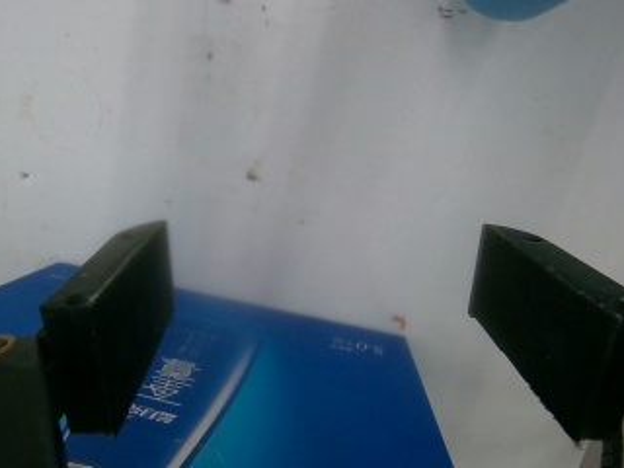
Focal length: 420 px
Seen from the camera, point column 482, row 55 lies at a depth of twenty-five centimetres.
The direct distance between point column 379, row 80 and point column 468, row 238 works out to eleven centimetres.
Point column 451, row 32 sits twenty-four centimetres from the camera.
Of point column 307, row 369 and point column 468, row 238, the one farther from the camera is point column 468, row 238.
A straight line from point column 307, row 369 to point column 39, row 78 would be twenty-four centimetres long.
Looking through the camera, point column 39, row 78 is about twenty-five centimetres away.
A straight line from point column 451, row 32 to point column 607, row 184 would be thirteen centimetres long.
